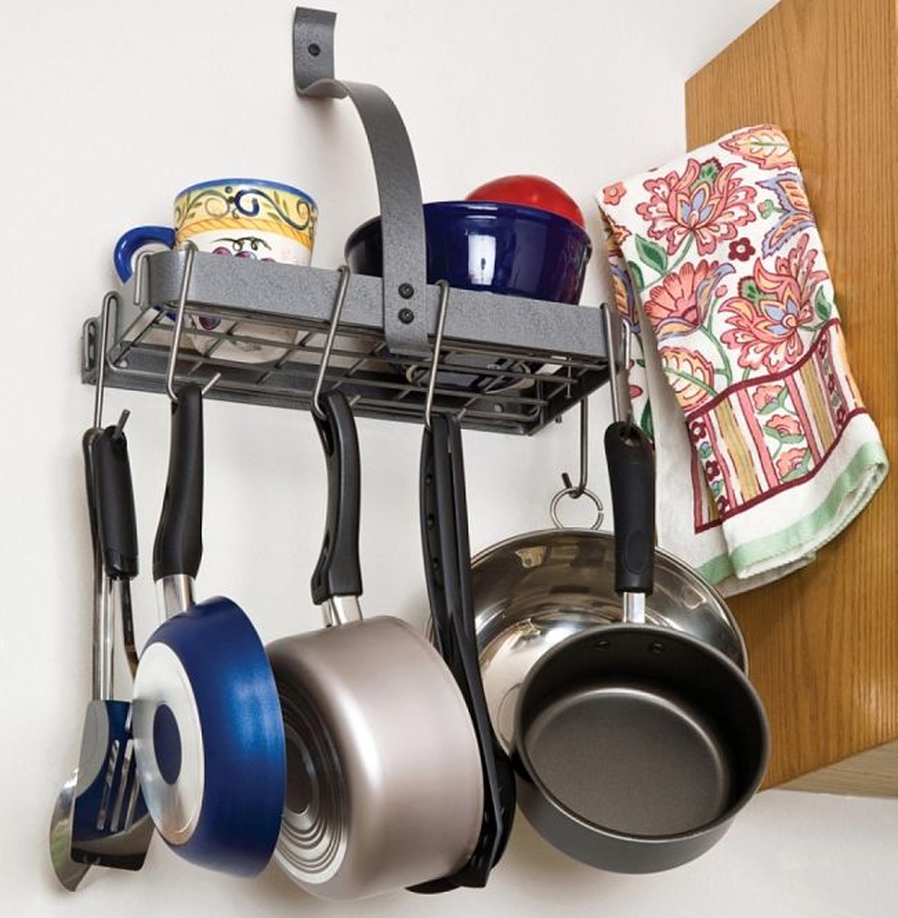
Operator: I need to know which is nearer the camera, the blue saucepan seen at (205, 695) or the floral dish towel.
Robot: The blue saucepan, by the look of it.
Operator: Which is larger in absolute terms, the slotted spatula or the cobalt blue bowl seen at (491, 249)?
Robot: Going with the slotted spatula.
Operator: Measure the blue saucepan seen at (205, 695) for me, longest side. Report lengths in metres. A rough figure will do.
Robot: It comes to about 0.3 m.
